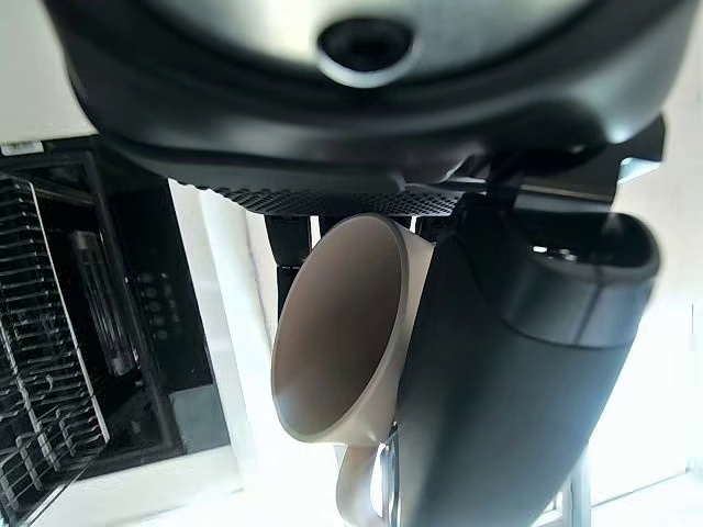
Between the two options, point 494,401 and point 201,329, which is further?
point 201,329

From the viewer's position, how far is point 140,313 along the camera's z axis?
57.3 centimetres

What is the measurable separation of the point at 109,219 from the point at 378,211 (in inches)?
23.84

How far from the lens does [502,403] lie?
0.208 ft

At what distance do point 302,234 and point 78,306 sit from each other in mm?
611

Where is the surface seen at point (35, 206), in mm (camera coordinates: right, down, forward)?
(-514, -107, 516)

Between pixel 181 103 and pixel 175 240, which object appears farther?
pixel 175 240

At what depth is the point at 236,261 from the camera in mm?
560

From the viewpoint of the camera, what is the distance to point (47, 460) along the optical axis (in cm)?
52.8

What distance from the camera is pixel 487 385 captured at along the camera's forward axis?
2.49 inches

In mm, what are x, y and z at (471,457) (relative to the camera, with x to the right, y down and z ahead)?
(22, 38, 69)

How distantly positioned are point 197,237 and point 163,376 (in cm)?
25.8

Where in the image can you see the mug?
(341, 329)

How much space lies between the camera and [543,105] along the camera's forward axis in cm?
4.8

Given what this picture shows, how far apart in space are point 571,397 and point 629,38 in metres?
0.056

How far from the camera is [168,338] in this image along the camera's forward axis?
58.2 centimetres

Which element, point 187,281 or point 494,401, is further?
point 187,281

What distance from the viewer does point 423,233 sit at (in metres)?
0.148
